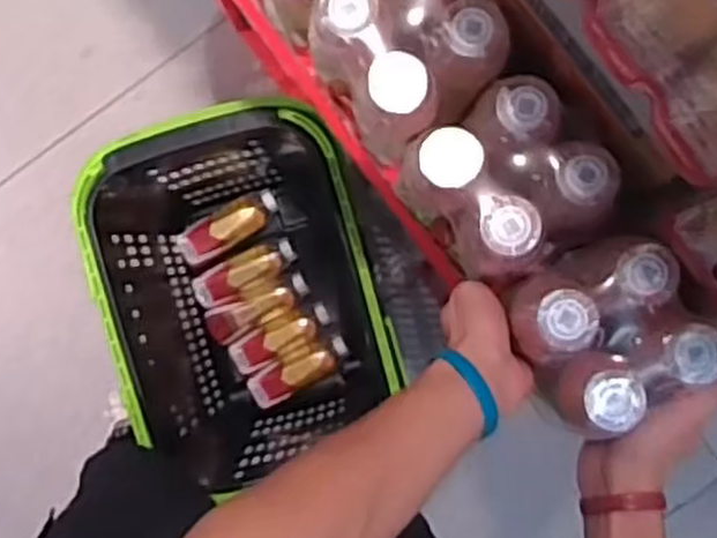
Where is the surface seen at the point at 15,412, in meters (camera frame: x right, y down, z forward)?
(-0.657, 0.275, 1.654)

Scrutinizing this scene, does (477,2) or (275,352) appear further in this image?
(275,352)

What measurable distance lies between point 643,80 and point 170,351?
1118 mm

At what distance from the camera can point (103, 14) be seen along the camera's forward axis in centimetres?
179.0

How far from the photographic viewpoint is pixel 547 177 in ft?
2.083

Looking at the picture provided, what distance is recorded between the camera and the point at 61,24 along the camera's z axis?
181.4cm

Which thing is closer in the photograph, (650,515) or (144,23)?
(650,515)

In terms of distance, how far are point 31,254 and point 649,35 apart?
1453 mm

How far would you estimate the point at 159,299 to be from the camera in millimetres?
1443

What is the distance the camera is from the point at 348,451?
547mm

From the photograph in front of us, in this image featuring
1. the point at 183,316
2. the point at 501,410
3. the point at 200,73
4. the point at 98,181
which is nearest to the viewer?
the point at 501,410

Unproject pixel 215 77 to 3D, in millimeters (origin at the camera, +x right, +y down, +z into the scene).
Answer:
(-282, -376, 1712)

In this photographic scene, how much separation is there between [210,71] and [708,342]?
1.288m

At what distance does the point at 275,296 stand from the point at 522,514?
2.070 ft

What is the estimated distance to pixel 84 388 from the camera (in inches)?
64.16

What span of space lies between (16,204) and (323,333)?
66.6cm

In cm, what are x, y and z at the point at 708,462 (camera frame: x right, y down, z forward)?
(67.7, 37.5, 171.3)

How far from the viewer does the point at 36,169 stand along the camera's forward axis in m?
1.729

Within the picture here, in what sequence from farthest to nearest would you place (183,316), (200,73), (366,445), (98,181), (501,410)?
(200,73) > (183,316) > (98,181) > (501,410) > (366,445)

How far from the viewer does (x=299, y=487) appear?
50.7cm

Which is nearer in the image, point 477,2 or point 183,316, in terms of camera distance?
point 477,2

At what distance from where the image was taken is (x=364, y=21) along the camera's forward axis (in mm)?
638

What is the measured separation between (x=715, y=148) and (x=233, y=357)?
1214 millimetres
